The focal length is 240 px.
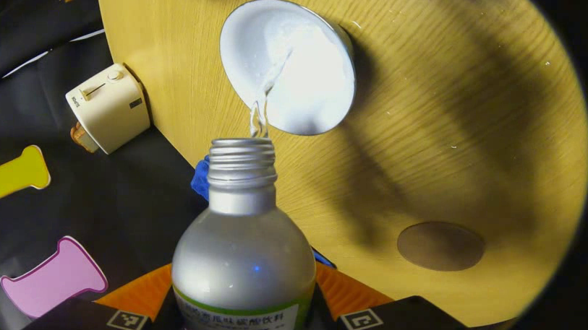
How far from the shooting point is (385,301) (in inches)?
3.36

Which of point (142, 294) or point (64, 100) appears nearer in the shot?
point (142, 294)

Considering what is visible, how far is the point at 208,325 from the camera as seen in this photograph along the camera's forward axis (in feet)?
0.221

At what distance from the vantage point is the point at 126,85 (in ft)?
1.027

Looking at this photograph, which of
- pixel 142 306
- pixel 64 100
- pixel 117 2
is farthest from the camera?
pixel 64 100

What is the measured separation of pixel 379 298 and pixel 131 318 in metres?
0.108

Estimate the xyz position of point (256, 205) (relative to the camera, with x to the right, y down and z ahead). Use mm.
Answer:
(-14, 18, 86)

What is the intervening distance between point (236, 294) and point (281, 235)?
3.1cm

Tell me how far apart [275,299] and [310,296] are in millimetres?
25

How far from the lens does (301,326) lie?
8.4cm

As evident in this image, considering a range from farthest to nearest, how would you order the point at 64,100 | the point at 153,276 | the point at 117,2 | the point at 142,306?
the point at 64,100 → the point at 117,2 → the point at 153,276 → the point at 142,306

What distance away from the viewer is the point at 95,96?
11.13 inches

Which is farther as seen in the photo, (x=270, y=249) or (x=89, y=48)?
(x=89, y=48)

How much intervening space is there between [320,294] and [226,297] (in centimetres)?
4.9

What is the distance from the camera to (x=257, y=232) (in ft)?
0.265

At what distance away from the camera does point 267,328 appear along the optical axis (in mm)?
70

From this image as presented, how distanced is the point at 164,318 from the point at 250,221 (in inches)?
2.45

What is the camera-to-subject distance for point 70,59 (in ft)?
0.998

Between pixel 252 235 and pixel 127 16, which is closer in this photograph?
pixel 252 235

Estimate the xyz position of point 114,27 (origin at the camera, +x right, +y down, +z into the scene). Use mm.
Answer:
(-289, -273, 236)

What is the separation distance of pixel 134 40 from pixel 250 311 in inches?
14.48

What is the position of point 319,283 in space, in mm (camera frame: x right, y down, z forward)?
(16, 69, 105)

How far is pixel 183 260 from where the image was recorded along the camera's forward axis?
7.8 cm
